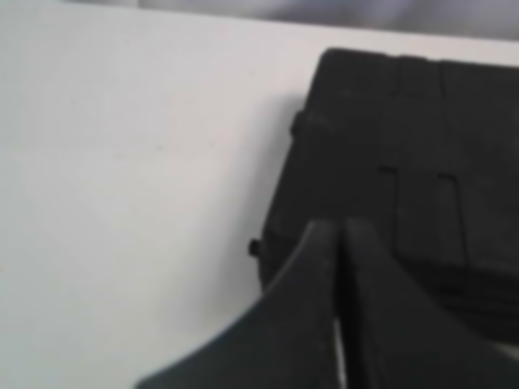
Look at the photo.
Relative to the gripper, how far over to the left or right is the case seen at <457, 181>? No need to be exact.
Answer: right by 8 cm
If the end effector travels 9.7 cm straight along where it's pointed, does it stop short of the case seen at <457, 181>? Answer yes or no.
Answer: yes
